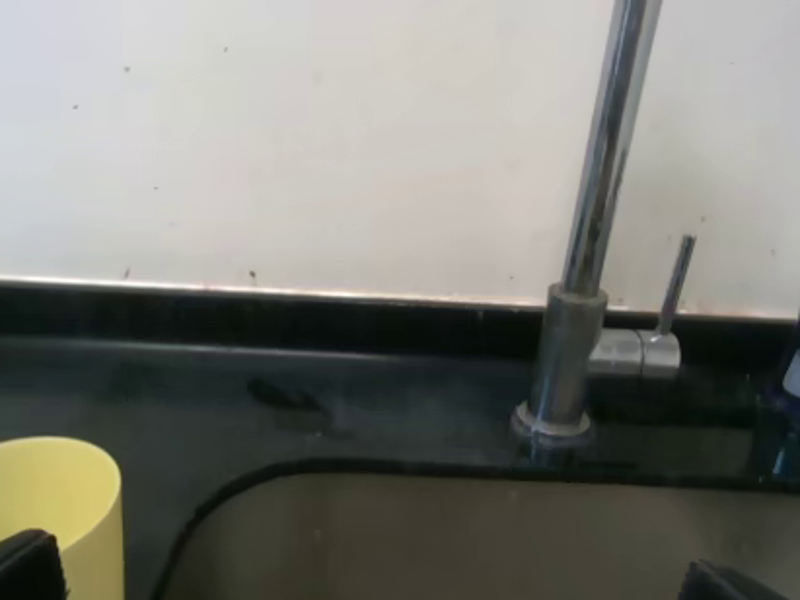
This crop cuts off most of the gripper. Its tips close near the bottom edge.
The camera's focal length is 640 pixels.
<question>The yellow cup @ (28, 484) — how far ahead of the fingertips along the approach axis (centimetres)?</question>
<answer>13.6 cm.</answer>
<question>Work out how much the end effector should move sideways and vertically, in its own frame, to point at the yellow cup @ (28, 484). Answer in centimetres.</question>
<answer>14.5 cm left, 9.6 cm down.</answer>
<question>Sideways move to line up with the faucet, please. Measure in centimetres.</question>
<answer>13.2 cm right.</answer>
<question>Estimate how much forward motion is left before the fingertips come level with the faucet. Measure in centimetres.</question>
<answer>28.8 cm.</answer>
